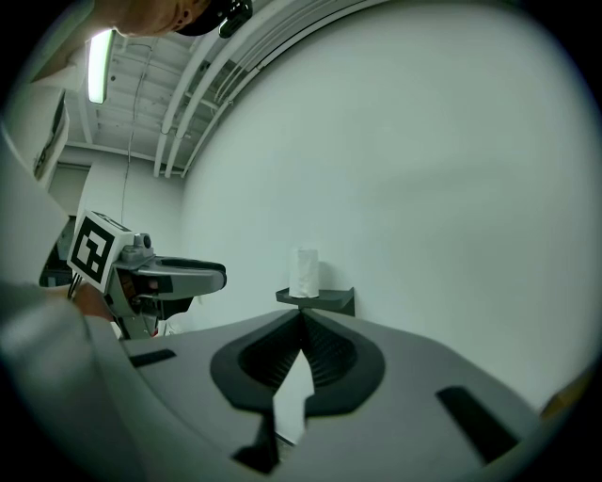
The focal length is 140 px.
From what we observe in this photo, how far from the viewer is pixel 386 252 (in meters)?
0.271

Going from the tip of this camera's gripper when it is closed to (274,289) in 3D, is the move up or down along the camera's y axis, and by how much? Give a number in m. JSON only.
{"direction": "down", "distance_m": 0.113}

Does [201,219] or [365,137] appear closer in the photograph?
[365,137]

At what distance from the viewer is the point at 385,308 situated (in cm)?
26.2

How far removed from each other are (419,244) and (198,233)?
4.330 feet

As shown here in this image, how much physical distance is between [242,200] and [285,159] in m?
0.277

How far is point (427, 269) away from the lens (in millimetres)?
221

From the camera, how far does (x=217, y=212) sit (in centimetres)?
76.6

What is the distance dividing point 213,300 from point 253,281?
50.9cm

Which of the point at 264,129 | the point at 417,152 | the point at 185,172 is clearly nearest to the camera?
the point at 417,152

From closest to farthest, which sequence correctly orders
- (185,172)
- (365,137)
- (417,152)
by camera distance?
(417,152) → (365,137) → (185,172)

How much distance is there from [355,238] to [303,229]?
0.147 metres

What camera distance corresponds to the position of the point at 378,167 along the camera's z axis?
0.930ft

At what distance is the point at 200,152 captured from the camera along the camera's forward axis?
4.366 feet

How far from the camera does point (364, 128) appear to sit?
30.0 centimetres

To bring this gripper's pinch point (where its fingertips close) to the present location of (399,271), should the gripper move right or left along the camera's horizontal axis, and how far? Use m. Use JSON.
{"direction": "right", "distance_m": 0.206}

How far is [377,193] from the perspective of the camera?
28.5 centimetres

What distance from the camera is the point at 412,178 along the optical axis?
0.241m

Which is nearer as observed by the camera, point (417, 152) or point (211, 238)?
point (417, 152)

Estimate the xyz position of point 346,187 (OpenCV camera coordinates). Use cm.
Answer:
(11.0, -12.7, 32.8)

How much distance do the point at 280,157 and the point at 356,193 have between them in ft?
1.046

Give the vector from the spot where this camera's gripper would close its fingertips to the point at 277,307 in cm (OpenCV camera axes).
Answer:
(-7.1, 17.0, 33.1)

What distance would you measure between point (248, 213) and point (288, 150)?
0.290 meters

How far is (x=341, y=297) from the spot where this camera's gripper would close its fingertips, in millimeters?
174

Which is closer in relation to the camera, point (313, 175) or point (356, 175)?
point (356, 175)

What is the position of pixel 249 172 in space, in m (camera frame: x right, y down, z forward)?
(-0.233, -0.300, 0.585)

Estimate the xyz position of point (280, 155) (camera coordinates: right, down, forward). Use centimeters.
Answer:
(-7.6, -30.5, 47.2)
